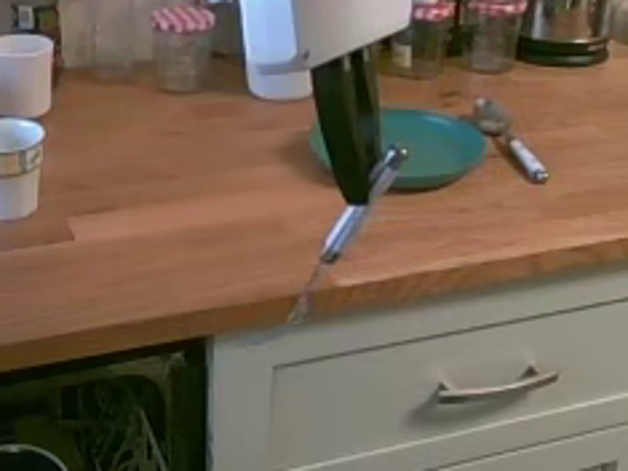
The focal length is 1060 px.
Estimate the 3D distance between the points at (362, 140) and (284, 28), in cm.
12.3
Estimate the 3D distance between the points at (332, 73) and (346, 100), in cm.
1.9
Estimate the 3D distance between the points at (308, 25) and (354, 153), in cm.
11.0
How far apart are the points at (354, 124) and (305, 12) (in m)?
0.099
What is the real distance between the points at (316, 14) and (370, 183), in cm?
13.0
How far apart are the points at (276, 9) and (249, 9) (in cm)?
1.7
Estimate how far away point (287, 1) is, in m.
0.583
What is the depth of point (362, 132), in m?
0.677
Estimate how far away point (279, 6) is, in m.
0.585
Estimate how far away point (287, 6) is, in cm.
58.3
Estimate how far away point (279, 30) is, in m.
0.588
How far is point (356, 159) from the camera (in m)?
0.675
